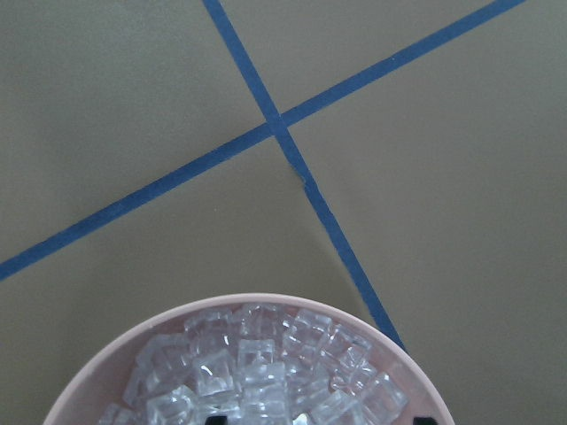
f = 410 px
The distance from the camera to the spot at pixel [28, 197] comes out to 26.8 cm.
In camera coordinates, the spot at pixel [555, 128] has a depth of 29.5 cm.
The spot at pixel [214, 196] and the spot at pixel [107, 407] differ in depth, and the closer of them is the spot at pixel [107, 407].
The distance of the spot at pixel [214, 196] from the spot at pixel [555, 128] is about 24.8 cm.
